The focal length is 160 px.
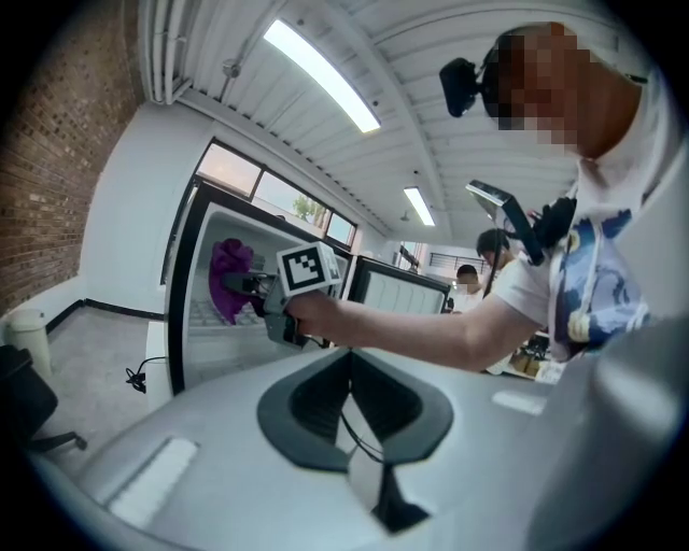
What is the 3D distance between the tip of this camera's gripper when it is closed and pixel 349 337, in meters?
0.128

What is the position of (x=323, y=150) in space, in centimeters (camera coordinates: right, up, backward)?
(-31.0, 162.2, -190.5)

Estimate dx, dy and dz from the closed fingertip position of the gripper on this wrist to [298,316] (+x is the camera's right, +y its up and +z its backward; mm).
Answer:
(-78, -16, -118)

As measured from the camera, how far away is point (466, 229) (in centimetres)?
282.1

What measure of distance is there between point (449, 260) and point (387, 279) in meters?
3.733

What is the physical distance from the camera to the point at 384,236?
13.305ft

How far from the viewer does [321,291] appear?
240 millimetres

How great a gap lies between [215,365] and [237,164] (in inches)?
97.70

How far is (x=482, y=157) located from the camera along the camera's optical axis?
3.993 ft

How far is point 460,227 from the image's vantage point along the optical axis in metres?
2.829

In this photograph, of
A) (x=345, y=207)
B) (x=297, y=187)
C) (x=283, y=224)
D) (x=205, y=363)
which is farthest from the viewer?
(x=345, y=207)

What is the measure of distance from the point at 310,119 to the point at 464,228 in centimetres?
320.6

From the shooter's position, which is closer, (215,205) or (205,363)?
(215,205)

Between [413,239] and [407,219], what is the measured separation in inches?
44.11

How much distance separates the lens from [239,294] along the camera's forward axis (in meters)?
0.227

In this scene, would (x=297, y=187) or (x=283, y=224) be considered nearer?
(x=283, y=224)

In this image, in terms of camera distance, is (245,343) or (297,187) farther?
(297,187)

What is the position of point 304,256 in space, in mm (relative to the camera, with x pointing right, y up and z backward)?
(-56, 18, -212)

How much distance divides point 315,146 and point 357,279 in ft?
7.374

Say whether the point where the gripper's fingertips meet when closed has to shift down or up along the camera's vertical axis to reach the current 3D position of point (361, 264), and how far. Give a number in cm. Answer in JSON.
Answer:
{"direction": "up", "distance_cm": 6.8}

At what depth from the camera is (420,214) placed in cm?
231.8

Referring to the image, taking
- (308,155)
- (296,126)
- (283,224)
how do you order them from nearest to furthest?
1. (283,224)
2. (296,126)
3. (308,155)

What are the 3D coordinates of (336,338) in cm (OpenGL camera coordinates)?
(-1.5, -10.3, -23.3)

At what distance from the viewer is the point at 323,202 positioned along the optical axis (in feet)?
9.823

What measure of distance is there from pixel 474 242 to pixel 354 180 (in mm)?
2863

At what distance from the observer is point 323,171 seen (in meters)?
2.405

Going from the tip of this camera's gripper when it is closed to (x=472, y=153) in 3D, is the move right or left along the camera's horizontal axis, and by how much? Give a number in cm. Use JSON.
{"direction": "right", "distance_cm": 131.0}
